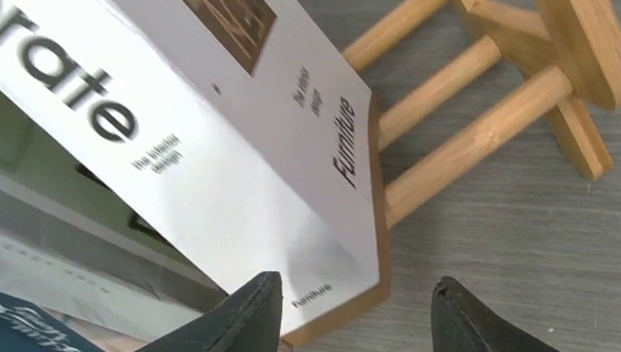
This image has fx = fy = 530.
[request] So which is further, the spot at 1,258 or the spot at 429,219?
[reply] the spot at 429,219
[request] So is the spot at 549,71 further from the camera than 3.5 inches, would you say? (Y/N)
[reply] Y
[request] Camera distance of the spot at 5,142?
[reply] 6.9 inches
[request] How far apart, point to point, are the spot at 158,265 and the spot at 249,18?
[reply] 3.8 inches
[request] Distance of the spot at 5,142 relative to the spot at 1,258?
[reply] 1.4 inches
